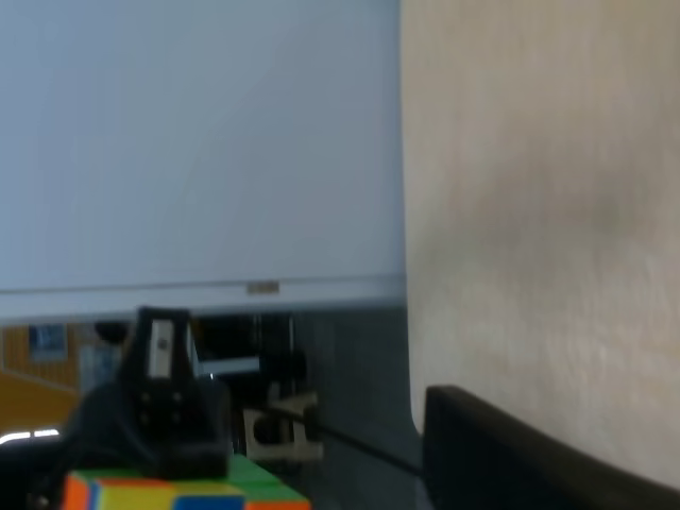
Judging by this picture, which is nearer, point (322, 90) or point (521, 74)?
point (521, 74)

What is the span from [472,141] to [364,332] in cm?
147.4

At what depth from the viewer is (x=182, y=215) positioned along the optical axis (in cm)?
65.6

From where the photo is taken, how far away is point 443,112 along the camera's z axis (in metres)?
0.597

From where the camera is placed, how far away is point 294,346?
2.594 metres

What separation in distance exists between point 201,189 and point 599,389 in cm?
42.7

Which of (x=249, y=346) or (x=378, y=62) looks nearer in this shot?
(x=378, y=62)

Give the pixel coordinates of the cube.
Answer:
(180, 493)

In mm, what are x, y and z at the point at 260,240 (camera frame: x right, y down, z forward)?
(-88, -29, 676)

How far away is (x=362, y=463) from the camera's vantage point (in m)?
2.004

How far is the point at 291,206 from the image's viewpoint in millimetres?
683

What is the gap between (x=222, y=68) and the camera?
0.661 meters

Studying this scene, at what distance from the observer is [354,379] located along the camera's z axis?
2.089 metres

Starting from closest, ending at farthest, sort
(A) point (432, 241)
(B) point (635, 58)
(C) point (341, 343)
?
(B) point (635, 58), (A) point (432, 241), (C) point (341, 343)

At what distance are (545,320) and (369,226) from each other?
0.290 metres

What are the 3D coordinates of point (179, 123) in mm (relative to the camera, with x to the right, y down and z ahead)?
(-166, -144, 653)

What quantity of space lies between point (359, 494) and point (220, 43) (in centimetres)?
166.1

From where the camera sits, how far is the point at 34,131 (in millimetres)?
620
